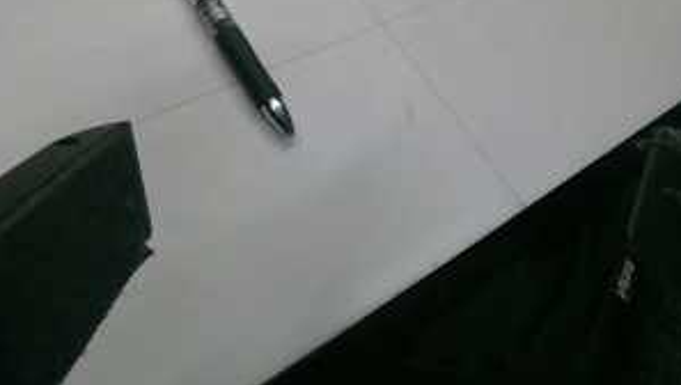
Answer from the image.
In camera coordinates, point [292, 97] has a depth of 8.3 inches.
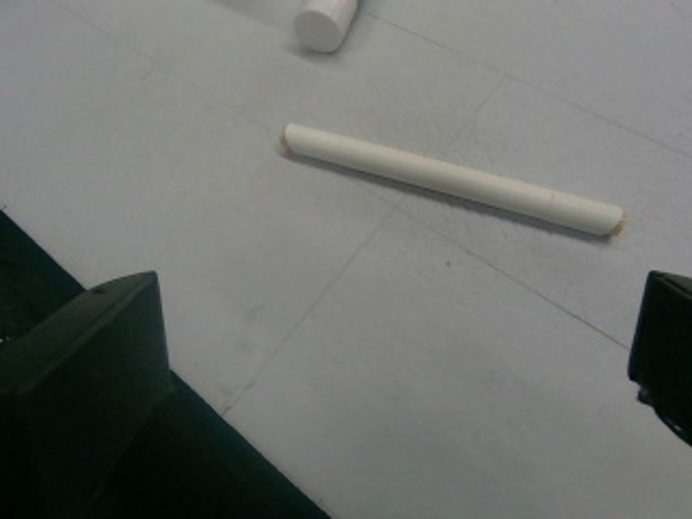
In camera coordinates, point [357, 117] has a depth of 9.0 inches.
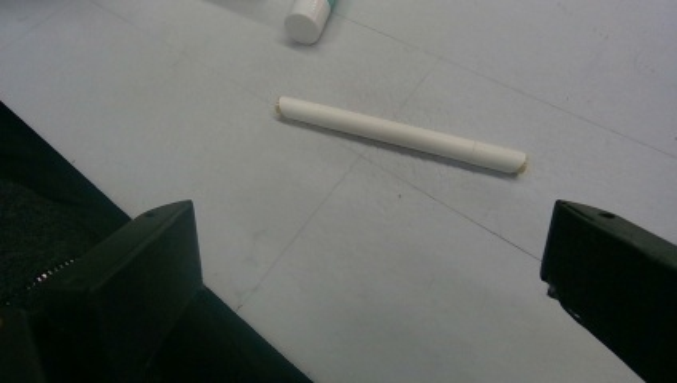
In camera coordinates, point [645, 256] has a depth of 2.5 inches.
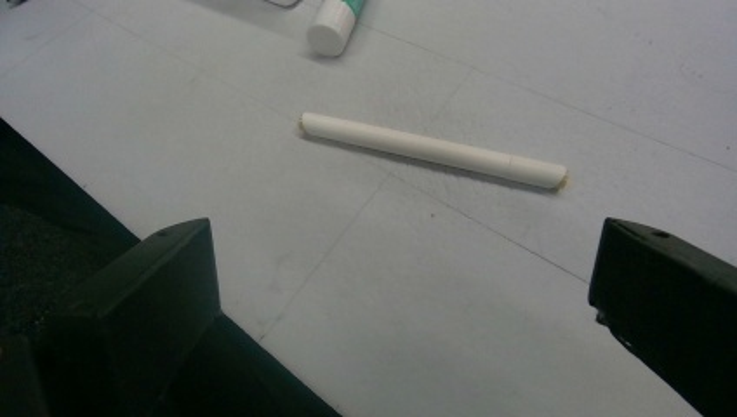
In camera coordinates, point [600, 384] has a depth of 6.1 inches.
